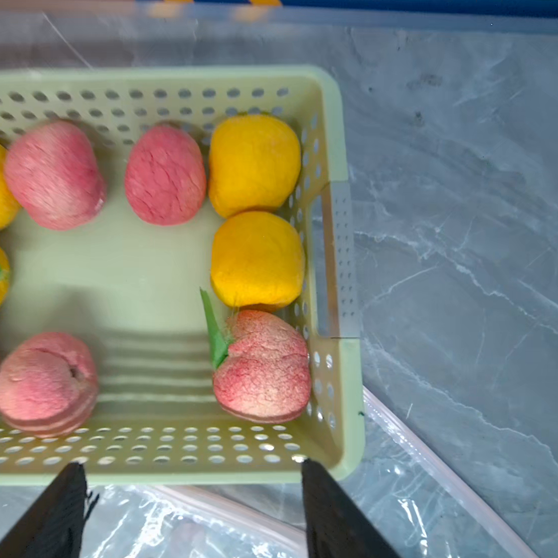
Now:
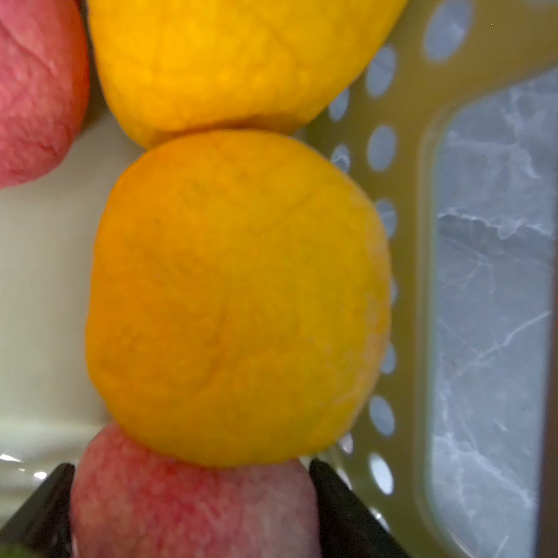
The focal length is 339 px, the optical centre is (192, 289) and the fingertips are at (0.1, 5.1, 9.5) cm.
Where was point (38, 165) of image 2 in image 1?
[189, 215]
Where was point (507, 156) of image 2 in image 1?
[373, 206]
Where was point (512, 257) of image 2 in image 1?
[384, 250]
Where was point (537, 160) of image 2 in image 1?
[388, 208]
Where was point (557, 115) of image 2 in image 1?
[395, 188]
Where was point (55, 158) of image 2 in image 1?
[192, 215]
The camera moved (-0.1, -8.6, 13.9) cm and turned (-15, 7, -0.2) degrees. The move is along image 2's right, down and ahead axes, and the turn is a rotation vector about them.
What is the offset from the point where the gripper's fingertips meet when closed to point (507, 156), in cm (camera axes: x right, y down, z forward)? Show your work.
Same point in image 1: (373, 206)
Lens distortion: small
Corrected for the turn = (373, 206) rotated by (15, -7, 0.2) degrees = (338, 112)
Parallax in x = 338 - 507 = -169 px
Pixels from centre = 338 - 192 = 146 px
Depth = (focal length * move right - pixels from centre * move ahead) / parallax = (339 * (-0.1) - 146 * 13.9) / (-169) = (-33.9 - 2029.4) / (-169) = -2063.3 / (-169) = 12.2 cm
Right of the camera ≈ 11.4 cm
Down from the camera ≈ -4.5 cm
Offset = (right, down, depth) - fingertips = (11.4, -4.5, 12.2) - (0.1, 5.1, 9.5) = (11.3, -9.6, 2.7) cm
Is that point where the fingertips would close? no
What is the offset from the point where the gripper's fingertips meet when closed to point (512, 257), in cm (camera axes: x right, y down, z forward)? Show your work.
Same point in image 1: (384, 250)
Lens distortion: small
Corrected for the turn = (384, 250) rotated by (15, -7, 0.2) degrees = (343, 161)
Parallax in x = 343 - 512 = -169 px
Pixels from centre = 343 - 192 = 151 px
Depth = (focal length * move right - pixels from centre * move ahead) / parallax = (339 * (-0.1) - 151 * 13.9) / (-169) = (-33.9 - 2098.9) / (-169) = -2132.8 / (-169) = 12.6 cm
Right of the camera = (x - centre x) * depth / focal length = (512 - 192) * 12.6 / 339 = 11.9 cm
Down from the camera = (y - centre y) * depth / focal length = (257 - 289) * 12.6 / 339 = -1.2 cm
Offset = (right, down, depth) - fingertips = (11.9, -1.2, 12.6) - (0.1, 5.1, 9.5) = (11.8, -6.3, 3.1) cm
Is that point where the fingertips would close? no
